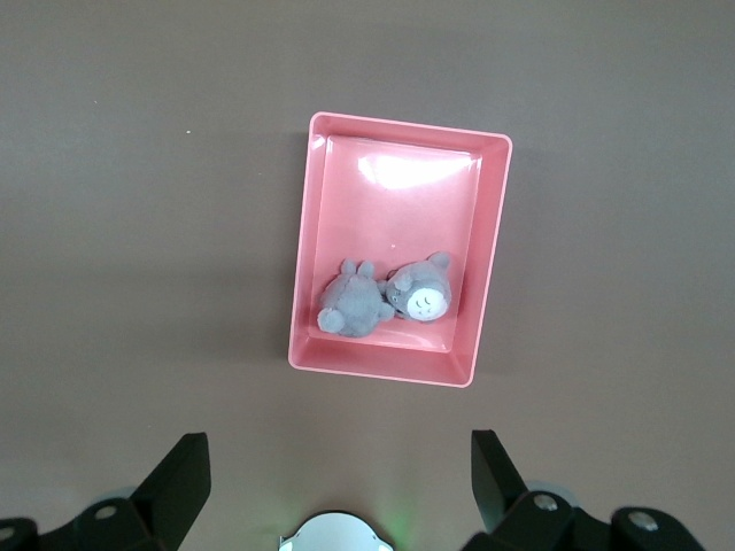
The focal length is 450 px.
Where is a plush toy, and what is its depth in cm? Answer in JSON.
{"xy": [353, 304], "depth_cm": 59.5}
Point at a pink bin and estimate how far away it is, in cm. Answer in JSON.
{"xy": [399, 192], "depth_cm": 63.2}
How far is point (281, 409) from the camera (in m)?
0.692
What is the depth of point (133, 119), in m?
0.612
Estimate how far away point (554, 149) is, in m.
0.616
